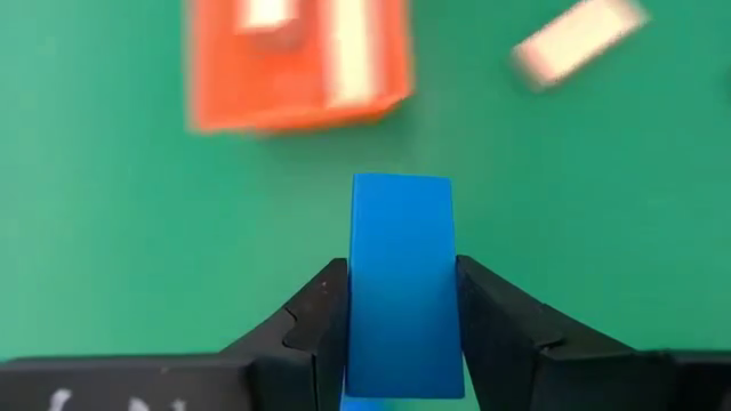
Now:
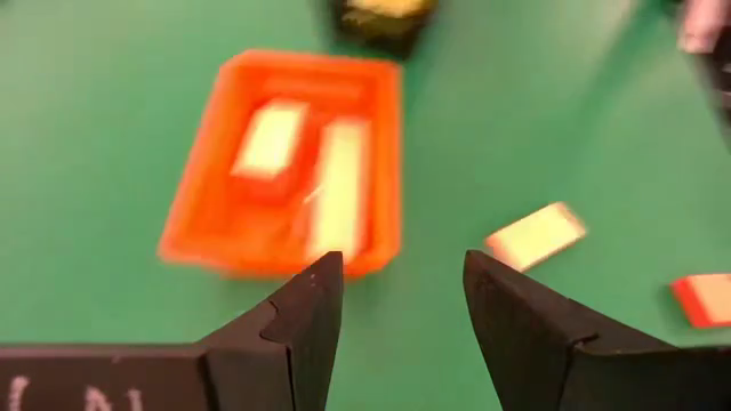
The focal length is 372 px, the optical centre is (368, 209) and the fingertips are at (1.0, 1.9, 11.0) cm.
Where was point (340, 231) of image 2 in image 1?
[355, 76]
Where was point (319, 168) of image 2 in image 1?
[323, 6]
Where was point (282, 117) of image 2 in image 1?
out of view
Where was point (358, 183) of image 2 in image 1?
[364, 17]
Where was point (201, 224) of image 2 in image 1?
[220, 95]
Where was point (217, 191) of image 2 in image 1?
[226, 54]
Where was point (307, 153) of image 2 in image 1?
out of view
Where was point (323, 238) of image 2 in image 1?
[341, 88]
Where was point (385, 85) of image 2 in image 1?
out of view
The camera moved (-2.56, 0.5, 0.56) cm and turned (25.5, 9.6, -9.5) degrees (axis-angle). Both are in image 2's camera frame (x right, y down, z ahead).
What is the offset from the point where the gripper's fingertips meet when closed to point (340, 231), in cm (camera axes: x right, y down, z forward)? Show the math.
Same point in image 1: (355, 76)
Lens distortion: small
Without the rotation = (355, 76) rotated by (-25.5, -9.6, 9.5) degrees = (301, 240)
Shift in x = 301 − 340 = -39 px
Pixels from centre = 301 − 368 = -67 px
Depth = (focal length × move right − pixels from centre × move ahead) ÷ shift = (372 × (-2.56) − (-67) × 0.56) ÷ (-39) = (-952.32 − (-37.52)) ÷ (-39) = -914.8 ÷ (-39) = 23.5 cm
Right of the camera = (x − centre x) × depth ÷ focal length = (340 − 368) × 23.5 ÷ 372 = -1.8 cm
Down from the camera = (y − centre y) × depth ÷ focal length = (231 − 209) × 23.5 ÷ 372 = 1.4 cm
From the fingertips = (right, down, depth) − fingertips = (-1.8, 1.4, 23.5) − (1.0, 1.9, 11.0) = (-2.8, -0.5, 12.5) cm
Between the fingers? no
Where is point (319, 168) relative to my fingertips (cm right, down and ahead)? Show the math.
Same point in image 1: (323, 6)
Lens distortion: small
Without the rotation = (323, 6) rotated by (-25.5, -9.6, 9.5) degrees = (285, 177)
Shift in x = 285 − 319 = -34 px
Pixels from centre = 285 − 368 = -83 px
Depth = (focal length × move right − pixels from centre × move ahead) ÷ shift = (372 × (-2.56) − (-83) × 0.56) ÷ (-34) = (-952.32 − (-46.48)) ÷ (-34) = -905.84 ÷ (-34) = 26.6 cm
Right of the camera = (x − centre x) × depth ÷ focal length = (319 − 368) × 26.6 ÷ 372 = -3.5 cm
Down from the camera = (y − centre y) × depth ÷ focal length = (168 − 209) × 26.6 ÷ 372 = -2.9 cm
From the fingertips = (right, down, depth) − fingertips = (-3.5, -2.9, 26.6) − (1.0, 1.9, 11.0) = (-4.5, -4.8, 15.6) cm
Between the fingers? no
